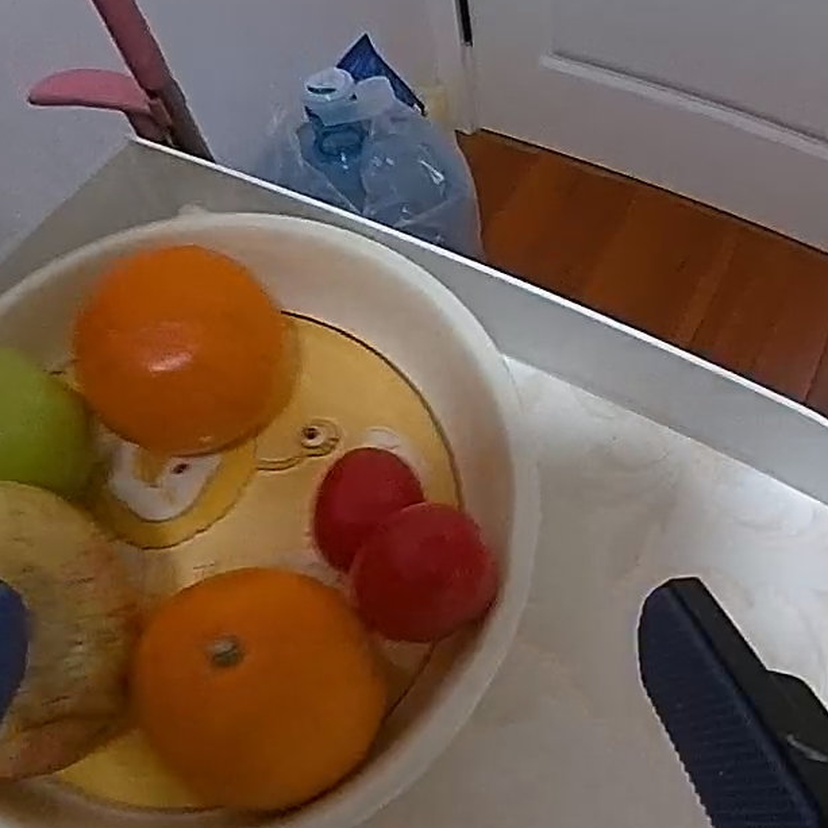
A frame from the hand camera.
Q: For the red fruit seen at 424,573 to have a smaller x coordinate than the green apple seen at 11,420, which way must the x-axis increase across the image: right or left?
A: left
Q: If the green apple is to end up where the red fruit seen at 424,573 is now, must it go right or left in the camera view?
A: right
